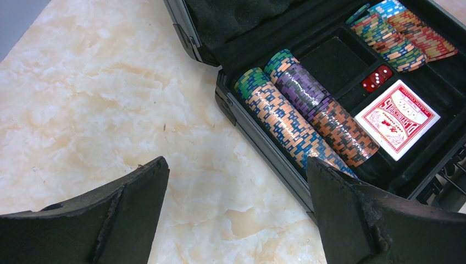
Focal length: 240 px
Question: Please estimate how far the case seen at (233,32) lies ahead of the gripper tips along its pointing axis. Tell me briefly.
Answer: About 0.161 meters along the axis.

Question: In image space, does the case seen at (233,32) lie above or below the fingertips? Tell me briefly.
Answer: In the picture, the case seen at (233,32) is above the fingertips.

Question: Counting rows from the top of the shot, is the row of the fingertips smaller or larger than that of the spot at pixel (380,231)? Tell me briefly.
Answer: The row number is smaller for the fingertips.

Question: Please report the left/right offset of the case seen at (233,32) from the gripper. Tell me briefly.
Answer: Roughly 0.004 meters left.

